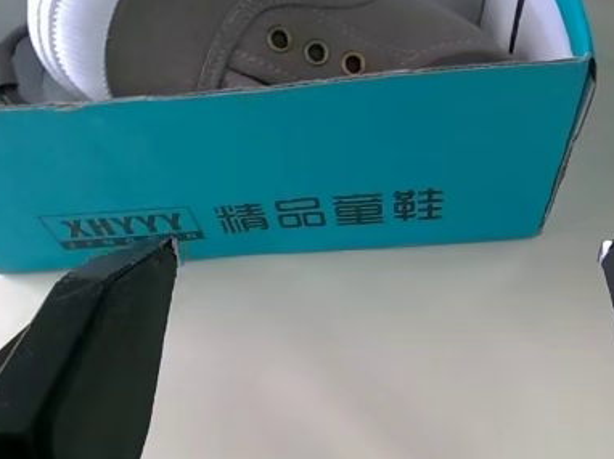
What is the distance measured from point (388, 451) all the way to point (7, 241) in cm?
14.9

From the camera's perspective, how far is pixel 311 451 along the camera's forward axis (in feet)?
0.64

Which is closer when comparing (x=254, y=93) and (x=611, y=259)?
(x=611, y=259)

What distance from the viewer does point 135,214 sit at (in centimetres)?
21.1

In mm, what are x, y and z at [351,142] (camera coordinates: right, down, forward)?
(13, -25, 180)

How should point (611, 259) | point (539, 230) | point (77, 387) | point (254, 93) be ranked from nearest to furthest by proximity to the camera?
point (77, 387) → point (611, 259) → point (254, 93) → point (539, 230)

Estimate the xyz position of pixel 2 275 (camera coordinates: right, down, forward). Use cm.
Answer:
(-11.8, 1.8, 25.2)

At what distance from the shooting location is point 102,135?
180 millimetres

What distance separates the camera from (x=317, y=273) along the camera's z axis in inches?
9.13

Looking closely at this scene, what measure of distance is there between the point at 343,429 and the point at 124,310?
134mm

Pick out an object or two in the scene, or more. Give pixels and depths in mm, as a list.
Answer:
- shoes (274, 13): 201 mm

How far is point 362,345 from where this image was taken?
0.702 feet

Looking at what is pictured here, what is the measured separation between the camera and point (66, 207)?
8.24 inches

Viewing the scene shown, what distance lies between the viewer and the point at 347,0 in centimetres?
20.5

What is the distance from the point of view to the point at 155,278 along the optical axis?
92 millimetres

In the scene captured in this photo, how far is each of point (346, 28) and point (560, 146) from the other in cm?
7.7

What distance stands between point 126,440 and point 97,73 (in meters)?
0.14
